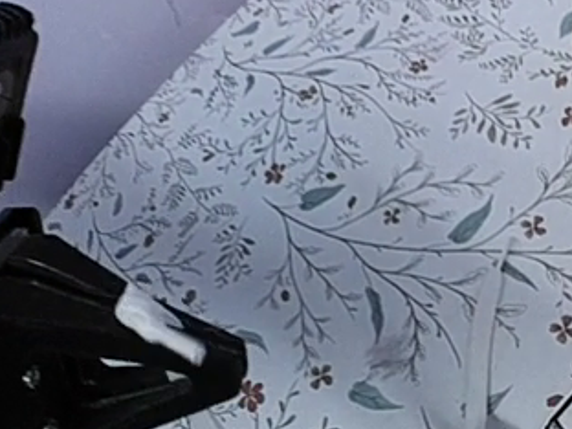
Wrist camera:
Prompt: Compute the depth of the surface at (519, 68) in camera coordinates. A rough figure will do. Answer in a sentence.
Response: From the look of it, the surface at (519, 68) is 379 mm from the camera.

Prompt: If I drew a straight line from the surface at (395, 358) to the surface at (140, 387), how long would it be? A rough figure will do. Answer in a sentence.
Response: The distance separating the surface at (395, 358) and the surface at (140, 387) is roughly 160 mm.

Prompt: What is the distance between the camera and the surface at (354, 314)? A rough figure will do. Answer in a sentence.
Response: The camera's distance to the surface at (354, 314) comes out to 341 mm.

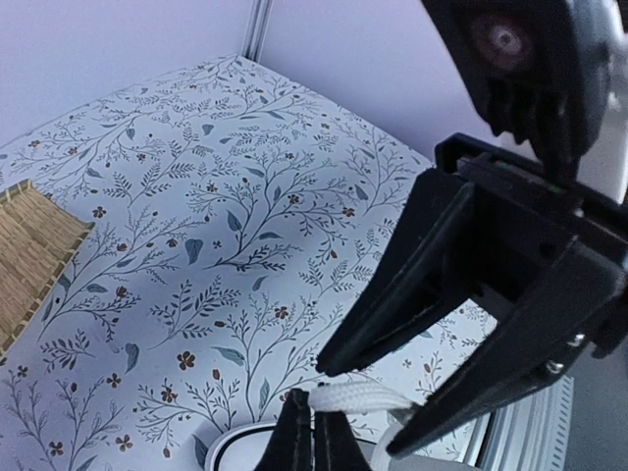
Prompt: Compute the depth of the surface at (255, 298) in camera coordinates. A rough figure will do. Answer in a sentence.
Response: From the look of it, the surface at (255, 298) is 325 mm from the camera.

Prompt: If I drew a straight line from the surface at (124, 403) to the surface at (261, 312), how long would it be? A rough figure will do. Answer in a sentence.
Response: The distance separating the surface at (124, 403) and the surface at (261, 312) is roughly 156 mm.

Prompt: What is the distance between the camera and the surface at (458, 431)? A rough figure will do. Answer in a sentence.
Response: The camera's distance to the surface at (458, 431) comes out to 281 mm.

